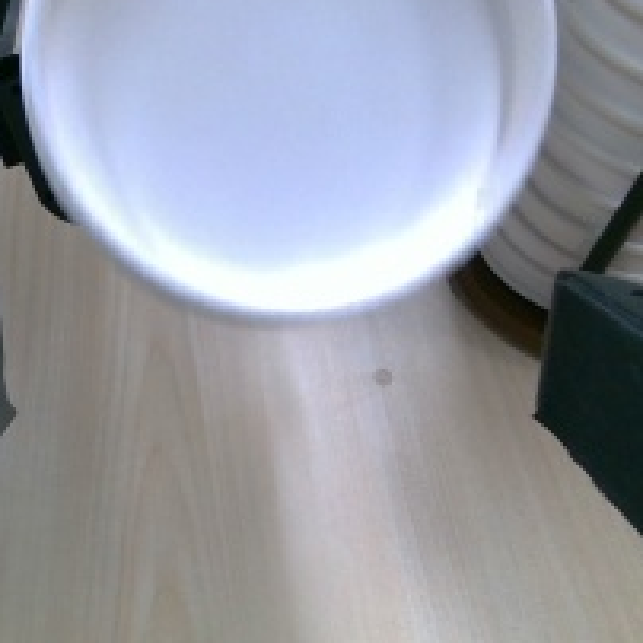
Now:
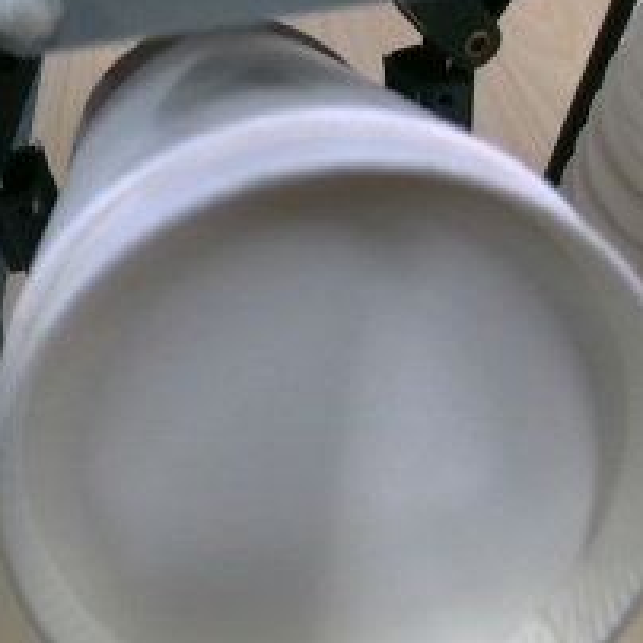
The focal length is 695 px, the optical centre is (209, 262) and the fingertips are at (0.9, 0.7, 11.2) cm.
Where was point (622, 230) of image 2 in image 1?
[545, 200]
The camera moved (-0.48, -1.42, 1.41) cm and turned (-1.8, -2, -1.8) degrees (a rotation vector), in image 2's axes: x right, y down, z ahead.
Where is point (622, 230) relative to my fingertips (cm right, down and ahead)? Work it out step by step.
Same point in image 1: (545, 200)
Lens distortion: small
Corrected for the turn = (545, 200) rotated by (1.8, 2, 1.8) degrees = (579, 188)
Parallax in x = 579 - 622 = -43 px
Pixels from centre = 579 - 209 = 370 px
Depth = (focal length * move right - pixels from centre * move ahead) / parallax = (695 * (-0.48) - 370 * 1.41) / (-43) = (-333.6 - 521.7) / (-43) = -855.3 / (-43) = 19.9 cm
Right of the camera = (x - centre x) * depth / focal length = (622 - 209) * 19.9 / 695 = 11.8 cm
Down from the camera = (y - centre y) * depth / focal length = (230 - 262) * 19.9 / 695 = -0.9 cm
Offset = (right, down, depth) - fingertips = (11.8, -0.9, 19.9) - (0.9, 0.7, 11.2) = (10.9, -1.6, 8.7) cm
If I closed now, would that point be between the fingertips? no
